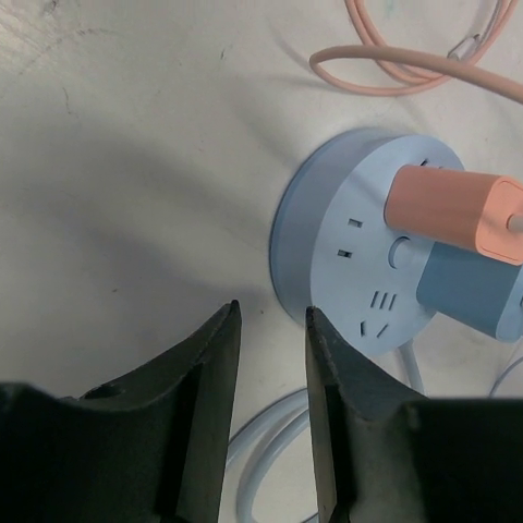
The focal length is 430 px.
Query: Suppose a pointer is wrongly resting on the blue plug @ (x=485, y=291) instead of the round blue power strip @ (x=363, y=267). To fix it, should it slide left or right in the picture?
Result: left
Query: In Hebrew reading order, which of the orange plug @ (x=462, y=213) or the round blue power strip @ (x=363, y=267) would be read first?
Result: the orange plug
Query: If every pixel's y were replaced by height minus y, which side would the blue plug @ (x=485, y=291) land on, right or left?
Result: right
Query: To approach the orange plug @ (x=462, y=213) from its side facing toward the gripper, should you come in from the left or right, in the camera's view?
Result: left
